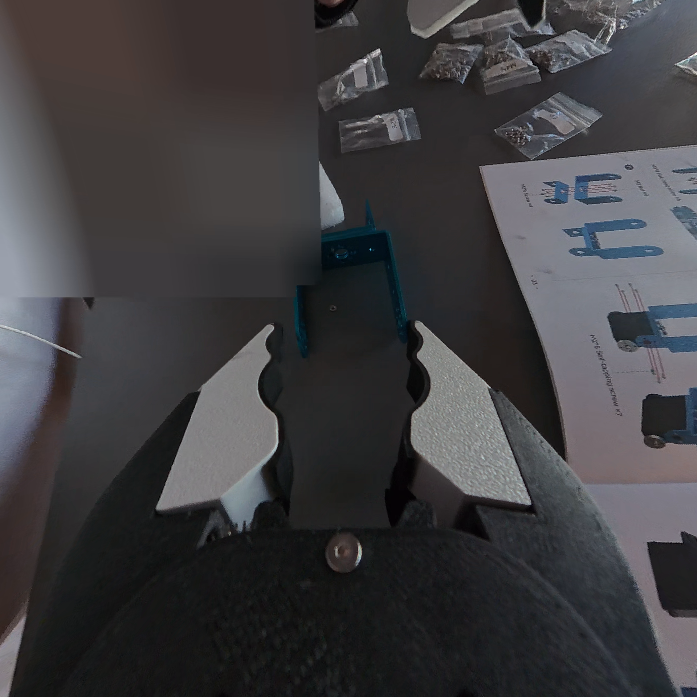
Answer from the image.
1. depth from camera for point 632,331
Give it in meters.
Point 632,331 sits about 0.144 m away.
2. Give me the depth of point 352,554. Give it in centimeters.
Close to 5.2 cm.
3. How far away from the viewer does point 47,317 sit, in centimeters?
Roughly 19.1 cm from the viewpoint.
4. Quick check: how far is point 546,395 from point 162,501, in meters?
I get 0.162 m.
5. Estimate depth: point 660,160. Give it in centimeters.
Its depth is about 19.5 cm.
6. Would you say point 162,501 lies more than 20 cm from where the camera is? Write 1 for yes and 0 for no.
0
